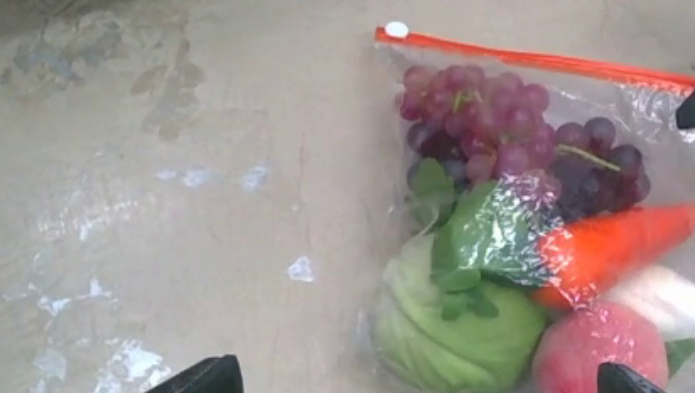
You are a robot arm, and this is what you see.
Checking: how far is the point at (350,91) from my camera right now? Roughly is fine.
~0.52m

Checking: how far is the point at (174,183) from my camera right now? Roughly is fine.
~0.49m

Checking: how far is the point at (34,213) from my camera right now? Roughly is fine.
~0.48m

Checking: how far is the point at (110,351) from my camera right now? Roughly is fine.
~0.45m

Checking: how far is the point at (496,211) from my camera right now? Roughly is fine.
~0.39m

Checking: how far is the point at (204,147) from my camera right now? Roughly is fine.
~0.50m

